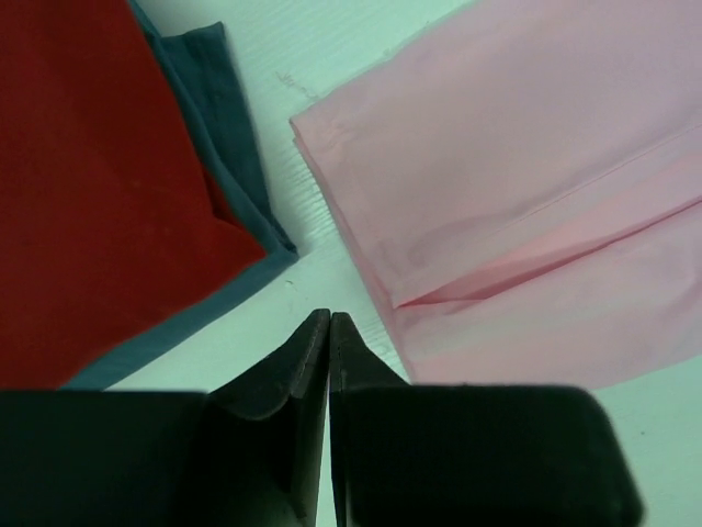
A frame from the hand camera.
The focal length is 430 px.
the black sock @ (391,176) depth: No black sock visible.
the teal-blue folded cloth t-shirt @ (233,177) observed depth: 25.0 centimeters.
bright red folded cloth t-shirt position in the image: (89,198)
